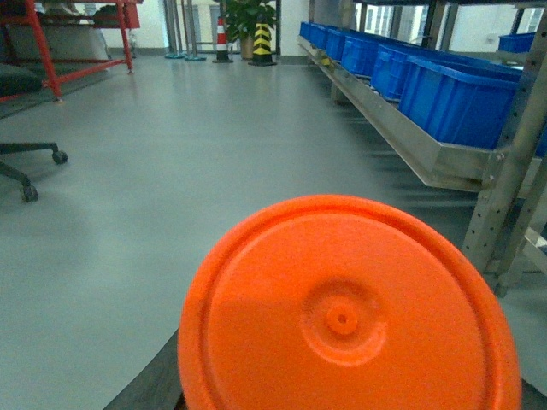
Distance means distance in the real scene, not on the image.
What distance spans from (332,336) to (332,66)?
2.170 meters

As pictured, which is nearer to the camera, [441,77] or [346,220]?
[346,220]

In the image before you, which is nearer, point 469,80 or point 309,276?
point 309,276

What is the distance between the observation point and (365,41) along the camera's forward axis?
1552mm

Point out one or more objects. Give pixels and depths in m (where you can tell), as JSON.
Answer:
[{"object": "orange round lid", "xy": [346, 312], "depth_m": 0.071}, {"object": "striped bollard", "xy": [262, 43]}]

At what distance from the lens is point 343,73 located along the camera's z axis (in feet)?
5.705

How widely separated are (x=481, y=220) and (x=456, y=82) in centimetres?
33.9

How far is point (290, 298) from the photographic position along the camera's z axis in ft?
0.238

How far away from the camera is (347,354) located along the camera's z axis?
0.228 feet

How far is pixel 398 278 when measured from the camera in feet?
0.233

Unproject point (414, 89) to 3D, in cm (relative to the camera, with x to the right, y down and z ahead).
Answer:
(39.2, -36.0, 99.5)

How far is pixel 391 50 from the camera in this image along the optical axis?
49.86 inches

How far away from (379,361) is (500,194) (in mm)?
881

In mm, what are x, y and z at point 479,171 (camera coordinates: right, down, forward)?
(484, -100, 824)

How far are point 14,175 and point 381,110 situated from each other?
1.370m

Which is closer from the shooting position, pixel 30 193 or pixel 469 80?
pixel 469 80

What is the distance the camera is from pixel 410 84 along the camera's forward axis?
1022mm

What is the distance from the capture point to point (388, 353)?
0.227 ft
